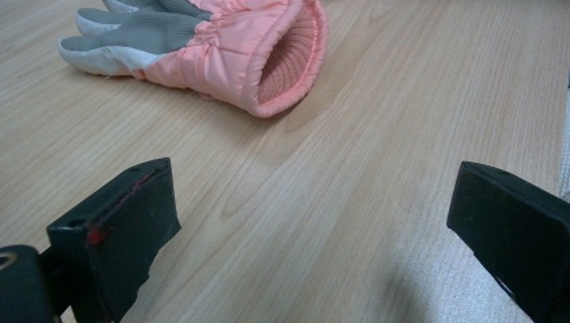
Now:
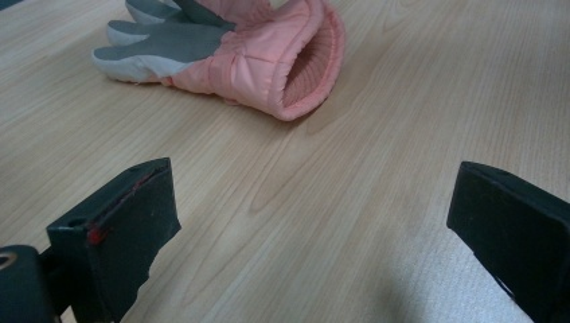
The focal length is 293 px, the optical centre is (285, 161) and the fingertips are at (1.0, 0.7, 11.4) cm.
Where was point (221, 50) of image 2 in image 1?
[194, 41]
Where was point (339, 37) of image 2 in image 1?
[321, 27]
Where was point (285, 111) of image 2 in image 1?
[262, 107]
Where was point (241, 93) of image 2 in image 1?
[214, 88]
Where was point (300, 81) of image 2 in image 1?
[278, 75]
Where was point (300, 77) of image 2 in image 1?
[278, 70]
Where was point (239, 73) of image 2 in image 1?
[213, 66]
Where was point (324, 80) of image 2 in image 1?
[305, 73]
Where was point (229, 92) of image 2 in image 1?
[203, 86]
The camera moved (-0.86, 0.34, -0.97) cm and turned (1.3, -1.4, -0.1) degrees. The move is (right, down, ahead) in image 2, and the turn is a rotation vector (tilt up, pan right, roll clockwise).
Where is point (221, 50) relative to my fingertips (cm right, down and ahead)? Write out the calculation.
Same point in image 1: (194, 41)
Lens distortion: small
Corrected for the turn = (194, 41) rotated by (-1.3, 1.4, 0.1) degrees = (203, 49)
Parallax in x = 203 - 221 = -18 px
Pixels from centre = 203 - 285 = -82 px
Depth = (focal length * move right - pixels from centre * move ahead) / parallax = (293 * (-0.86) - (-82) * (-0.97)) / (-18) = (-251.98 - 79.54) / (-18) = -331.52 / (-18) = 18.4 cm
Right of the camera = (x - centre x) * depth / focal length = (221 - 285) * 18.4 / 293 = -4.0 cm
Down from the camera = (y - centre y) * depth / focal length = (50 - 161) * 18.4 / 293 = -7.0 cm
Offset = (right, down, depth) - fingertips = (-4.0, -7.0, 18.4) - (1.0, 0.7, 11.4) = (-5.0, -7.7, 7.0) cm
Between the fingers? no
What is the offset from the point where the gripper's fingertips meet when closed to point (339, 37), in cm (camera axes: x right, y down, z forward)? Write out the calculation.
Same point in image 1: (321, 27)
Lens distortion: small
Corrected for the turn = (321, 27) rotated by (-1.3, 1.4, 0.1) degrees = (328, 35)
Parallax in x = 328 - 339 = -11 px
Pixels from centre = 328 - 285 = 43 px
Depth = (focal length * move right - pixels from centre * move ahead) / parallax = (293 * (-0.86) - 43 * (-0.97)) / (-11) = (-251.98 - (-41.71)) / (-11) = -210.27 / (-11) = 19.1 cm
Right of the camera = (x - centre x) * depth / focal length = (339 - 285) * 19.1 / 293 = 3.5 cm
Down from the camera = (y - centre y) * depth / focal length = (37 - 161) * 19.1 / 293 = -8.1 cm
Offset = (right, down, depth) - fingertips = (3.5, -8.1, 19.1) - (1.0, 0.7, 11.4) = (2.5, -8.8, 7.7) cm
Between the fingers? no
